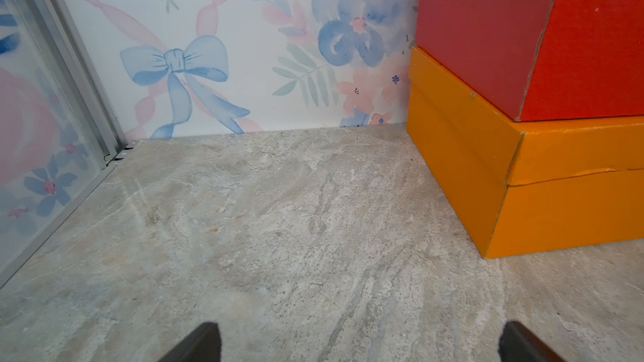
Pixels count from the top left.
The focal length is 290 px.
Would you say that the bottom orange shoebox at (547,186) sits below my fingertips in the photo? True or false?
False.

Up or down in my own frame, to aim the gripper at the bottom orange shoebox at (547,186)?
Down.

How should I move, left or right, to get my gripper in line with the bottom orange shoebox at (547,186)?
Right.

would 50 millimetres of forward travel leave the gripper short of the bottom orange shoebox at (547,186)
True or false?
True.

